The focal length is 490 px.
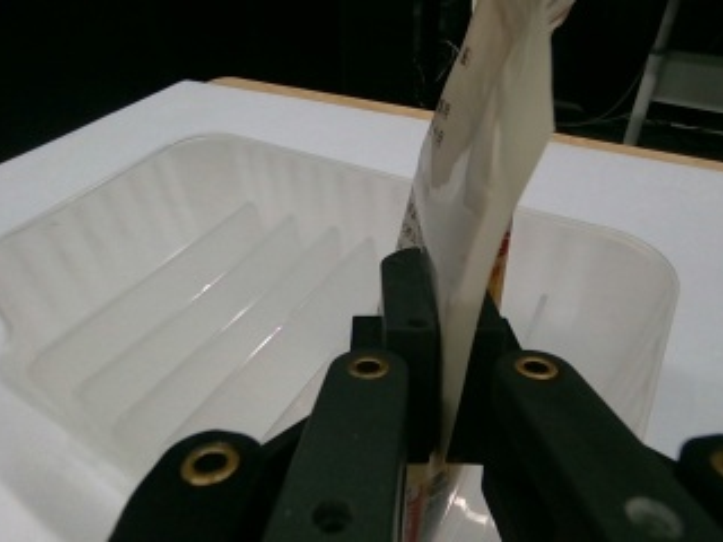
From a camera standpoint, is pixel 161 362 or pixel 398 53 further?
pixel 398 53

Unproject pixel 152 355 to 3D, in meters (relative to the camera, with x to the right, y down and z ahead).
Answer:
(-0.086, 0.035, 0.205)

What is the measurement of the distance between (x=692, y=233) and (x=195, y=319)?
0.30 metres

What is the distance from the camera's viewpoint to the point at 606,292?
6.90 inches

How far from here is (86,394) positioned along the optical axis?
18.2cm

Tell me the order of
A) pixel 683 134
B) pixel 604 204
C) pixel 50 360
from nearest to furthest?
pixel 50 360
pixel 604 204
pixel 683 134

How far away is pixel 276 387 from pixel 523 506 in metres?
0.17

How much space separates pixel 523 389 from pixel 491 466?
2.0 centimetres

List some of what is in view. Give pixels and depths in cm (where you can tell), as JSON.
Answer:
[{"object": "pouch", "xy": [491, 136]}, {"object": "tray", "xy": [48, 296], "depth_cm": 21.7}]

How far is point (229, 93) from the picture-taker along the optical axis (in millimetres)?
543

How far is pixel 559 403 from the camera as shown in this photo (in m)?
0.06

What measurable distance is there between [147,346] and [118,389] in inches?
0.80

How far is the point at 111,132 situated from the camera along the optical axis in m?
0.49

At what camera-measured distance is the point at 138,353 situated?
7.96 inches

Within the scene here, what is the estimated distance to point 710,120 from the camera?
162.6 cm

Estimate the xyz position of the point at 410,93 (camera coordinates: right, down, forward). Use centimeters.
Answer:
(16.3, -59.2, 163.1)

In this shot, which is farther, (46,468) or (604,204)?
(604,204)

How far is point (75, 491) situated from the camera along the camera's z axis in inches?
8.34
